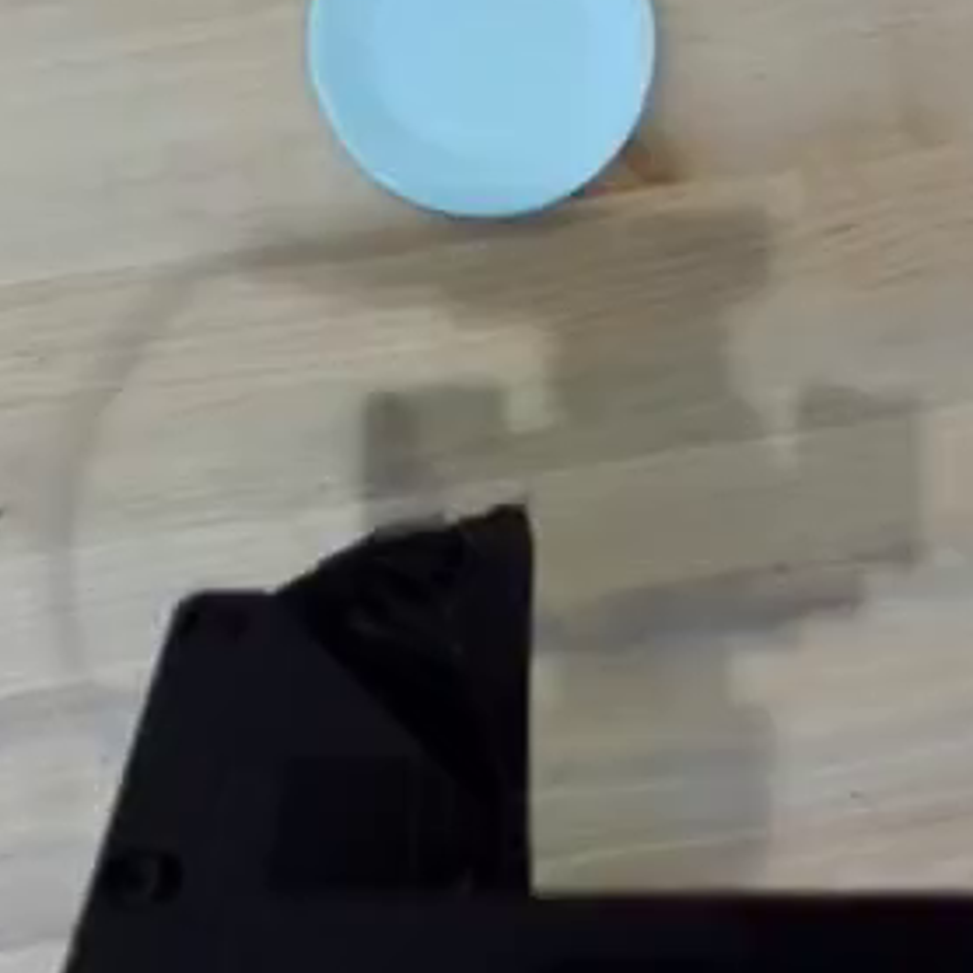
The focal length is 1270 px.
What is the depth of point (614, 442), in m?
0.446
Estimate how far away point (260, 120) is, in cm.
43.0
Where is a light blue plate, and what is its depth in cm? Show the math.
Pixel: (484, 1)
Endpoints: (309, 40), (652, 40)
Size in the image = 652 - 309 = 343 px
Real size ~ 11.4 cm
Depth = focal length * real size / size in the image = 1270 * 11.4 / 343 = 42.2 cm
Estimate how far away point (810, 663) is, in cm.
45.6
